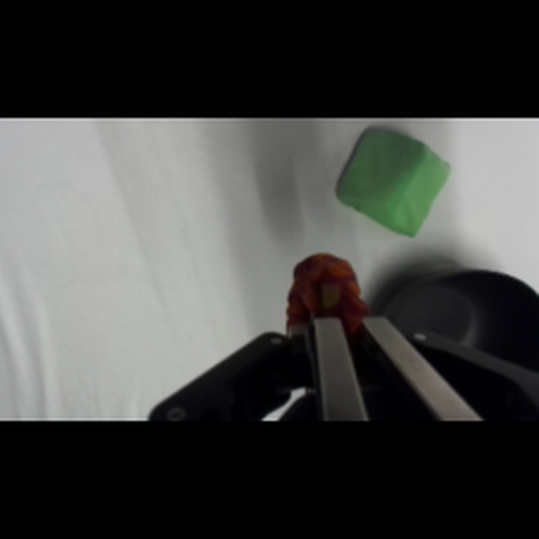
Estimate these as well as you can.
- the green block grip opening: 0.093 m.
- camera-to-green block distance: 0.276 m.
